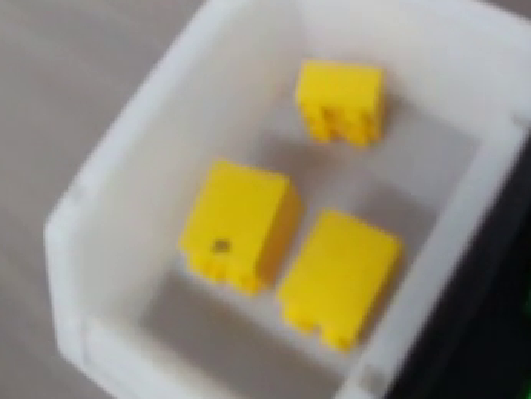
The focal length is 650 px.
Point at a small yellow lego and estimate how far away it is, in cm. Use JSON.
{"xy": [339, 95], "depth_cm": 24.9}
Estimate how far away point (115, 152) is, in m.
0.20
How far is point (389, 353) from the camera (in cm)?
17.5
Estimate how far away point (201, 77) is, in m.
0.22
